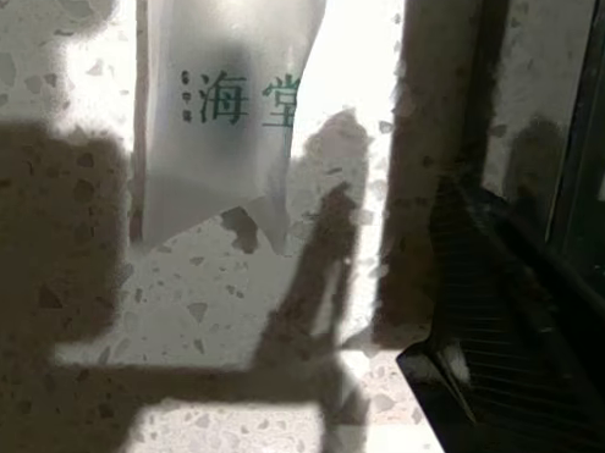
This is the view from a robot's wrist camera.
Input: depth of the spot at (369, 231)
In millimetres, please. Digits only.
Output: 175
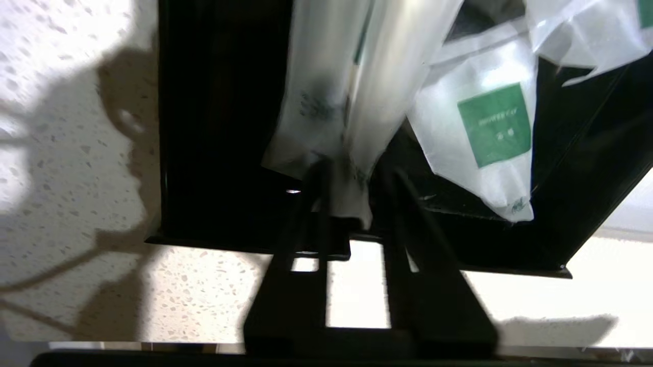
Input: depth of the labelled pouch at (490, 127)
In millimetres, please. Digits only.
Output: 137
